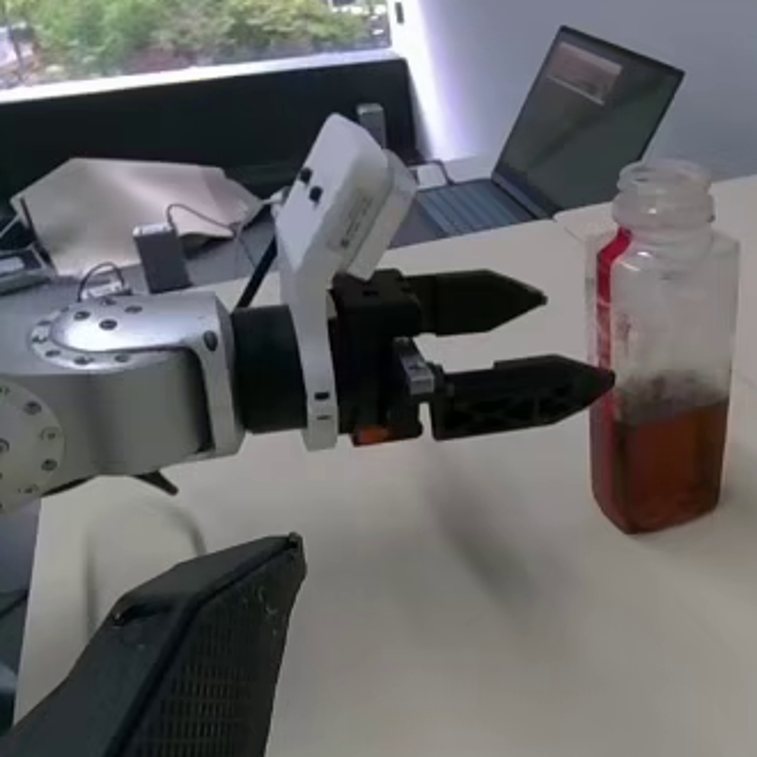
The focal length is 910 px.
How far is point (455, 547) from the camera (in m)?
0.414
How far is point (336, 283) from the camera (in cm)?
33.1
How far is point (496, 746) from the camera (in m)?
0.325
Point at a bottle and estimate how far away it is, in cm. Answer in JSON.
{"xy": [661, 274], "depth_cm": 34.1}
